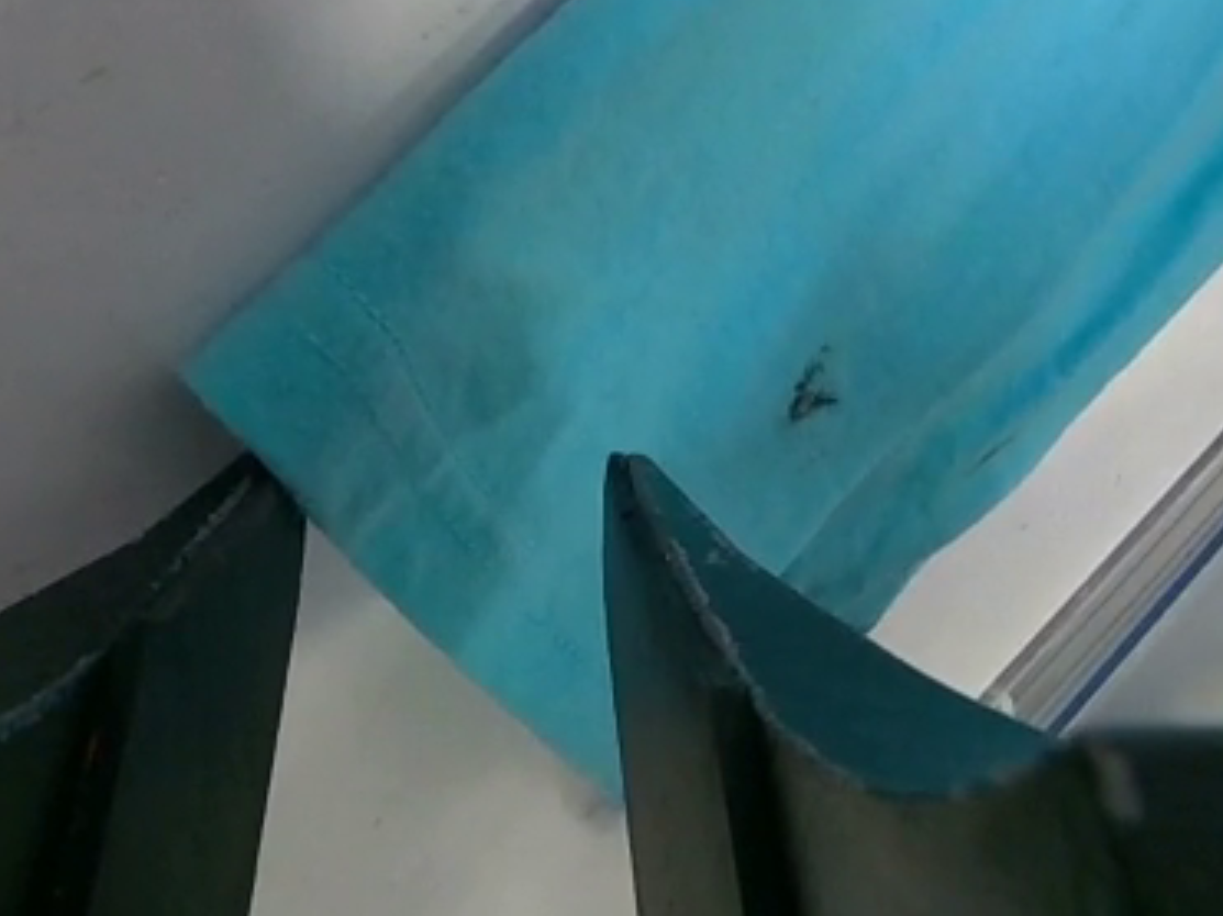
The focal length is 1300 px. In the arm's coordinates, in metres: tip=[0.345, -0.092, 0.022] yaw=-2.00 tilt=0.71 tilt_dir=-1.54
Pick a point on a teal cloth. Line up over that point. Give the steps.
Teal cloth: at (871, 159)
Going straight down, the gripper lands at: (416, 445)
Gap right in the image ≈ 0.081 m
Gap up in the image ≈ 0.014 m
Image right, in the arm's axes = (cos(yaw), sin(yaw)) = (cos(-2.00), sin(-2.00)) = (-0.416, -0.909)
Image up, in the arm's axes = (-sin(yaw), cos(yaw)) = (0.909, -0.416)
Move = gap right × image right + gap up × image up = 0.081 × (-0.416, -0.909) + 0.014 × (0.909, -0.416) = (-0.021, -0.079) m
Target = tip + move = (0.345, -0.092) + (-0.021, -0.079) = (0.324, -0.171) m
Length of the move = √((-0.021)² + (-0.079)²) = 0.082 m
Lined up before moving (within 0.02 m)? 0.082 ≥ 0.02, so no
